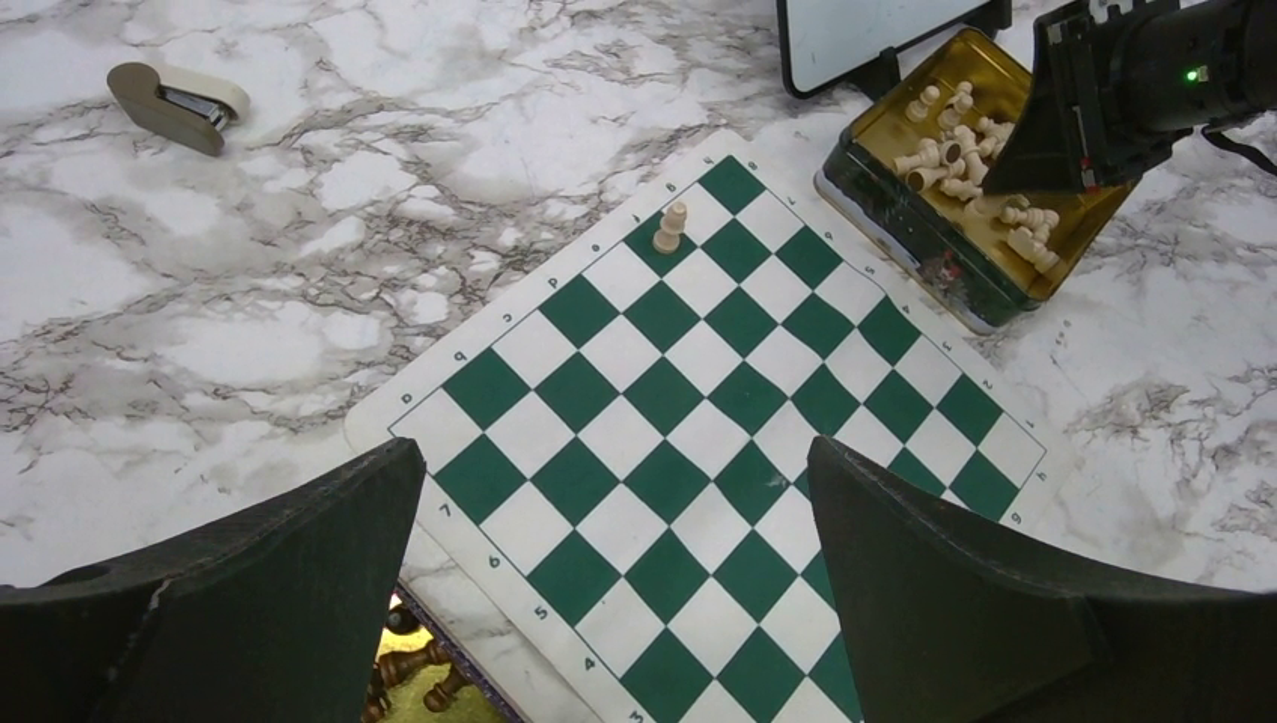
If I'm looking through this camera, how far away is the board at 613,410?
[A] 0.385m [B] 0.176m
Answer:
[A]
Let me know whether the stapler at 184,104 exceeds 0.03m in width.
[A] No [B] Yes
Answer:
[B]
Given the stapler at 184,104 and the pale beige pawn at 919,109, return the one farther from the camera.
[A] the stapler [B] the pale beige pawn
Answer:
[B]
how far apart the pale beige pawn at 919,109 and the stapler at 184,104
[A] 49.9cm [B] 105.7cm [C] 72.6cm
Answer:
[A]
